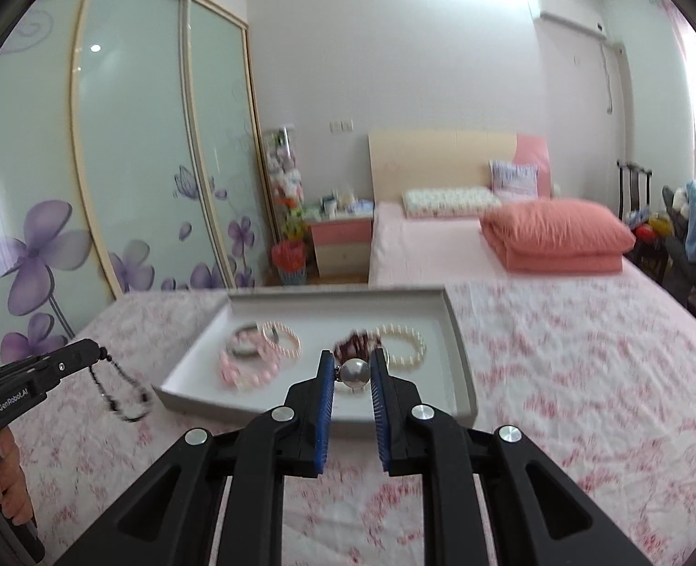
The point at (x=356, y=172) — depth in m? Tell me briefly.
2.14 m, roughly.
What's the 3D distance the point at (x=288, y=145) to the point at (x=356, y=172) in m? Tell me briefly.
~0.57 m
Is the point at (x=166, y=347) nearer than 0.7 m to the camera or not? Answer yes or no.
Yes
Check which of the point at (x=366, y=157) and the point at (x=370, y=474) is farther from the camera. Tell me briefly.
The more distant is the point at (x=366, y=157).
Q: distance between the point at (x=366, y=157) and the point at (x=166, y=347) in m? Tell me briefly.
Just about 2.06 m.
Is the point at (x=214, y=340) or the point at (x=288, y=145) the nearer one? Tell me briefly.
The point at (x=214, y=340) is nearer the lens.
